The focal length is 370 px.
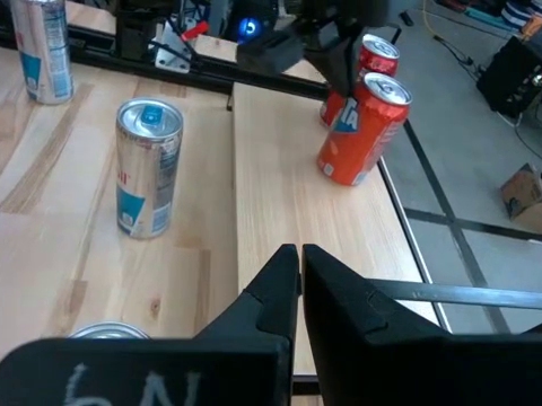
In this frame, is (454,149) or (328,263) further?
(454,149)

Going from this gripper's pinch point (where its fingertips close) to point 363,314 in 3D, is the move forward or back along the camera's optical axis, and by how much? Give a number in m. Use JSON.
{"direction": "back", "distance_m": 0.045}

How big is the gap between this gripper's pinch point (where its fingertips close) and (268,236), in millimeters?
254

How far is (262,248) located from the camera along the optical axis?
1.148 ft

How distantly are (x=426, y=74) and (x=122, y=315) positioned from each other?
3.454m

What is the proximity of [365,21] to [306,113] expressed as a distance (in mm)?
234

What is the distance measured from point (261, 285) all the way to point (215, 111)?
50.1cm

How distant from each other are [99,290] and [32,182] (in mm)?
147

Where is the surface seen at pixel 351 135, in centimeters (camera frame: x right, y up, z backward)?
(8.9, 7.4, -40.5)

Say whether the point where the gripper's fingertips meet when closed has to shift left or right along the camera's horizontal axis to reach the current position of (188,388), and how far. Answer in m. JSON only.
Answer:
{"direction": "left", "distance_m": 0.019}

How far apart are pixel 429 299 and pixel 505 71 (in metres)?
3.561

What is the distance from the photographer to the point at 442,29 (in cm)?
405.6

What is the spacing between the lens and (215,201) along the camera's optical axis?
16.96 inches

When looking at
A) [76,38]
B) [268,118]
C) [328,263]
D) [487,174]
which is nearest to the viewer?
[328,263]

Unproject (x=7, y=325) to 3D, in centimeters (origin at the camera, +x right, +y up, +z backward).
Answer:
(-20.7, -9.6, -28.6)

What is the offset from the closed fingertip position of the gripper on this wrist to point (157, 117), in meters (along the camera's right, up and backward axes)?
(-0.102, 0.086, -0.185)

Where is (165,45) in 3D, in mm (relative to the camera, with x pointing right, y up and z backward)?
(-162, 243, -560)

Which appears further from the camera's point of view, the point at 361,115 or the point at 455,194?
the point at 455,194

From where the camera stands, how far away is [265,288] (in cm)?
7.6

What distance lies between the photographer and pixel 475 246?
1836 millimetres

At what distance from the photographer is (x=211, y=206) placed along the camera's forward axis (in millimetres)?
424

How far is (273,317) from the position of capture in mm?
64

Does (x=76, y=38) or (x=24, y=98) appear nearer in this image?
(x=24, y=98)

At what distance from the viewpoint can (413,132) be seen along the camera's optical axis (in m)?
2.430

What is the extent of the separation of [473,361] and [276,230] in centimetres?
33.4

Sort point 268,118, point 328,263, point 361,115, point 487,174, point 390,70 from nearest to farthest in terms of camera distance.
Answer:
point 328,263, point 361,115, point 390,70, point 268,118, point 487,174

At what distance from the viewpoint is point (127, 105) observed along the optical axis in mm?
293
